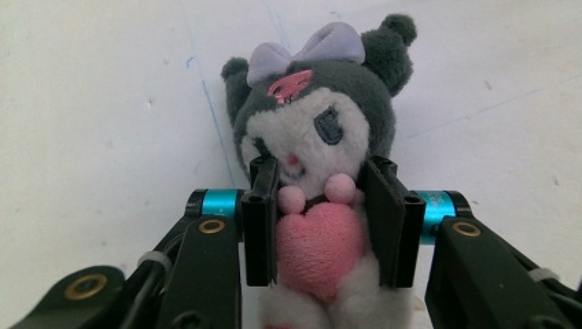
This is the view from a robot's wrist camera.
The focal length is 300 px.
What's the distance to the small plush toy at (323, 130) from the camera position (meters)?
approximately 0.081 m

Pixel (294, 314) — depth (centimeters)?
approximately 7.0 cm

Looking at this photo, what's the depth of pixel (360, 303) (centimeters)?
approximately 6.8 cm

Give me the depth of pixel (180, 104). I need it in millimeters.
approximately 170 mm

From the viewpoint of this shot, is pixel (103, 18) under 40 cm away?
yes

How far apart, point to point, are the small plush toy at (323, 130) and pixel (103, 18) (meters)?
approximately 0.203 m

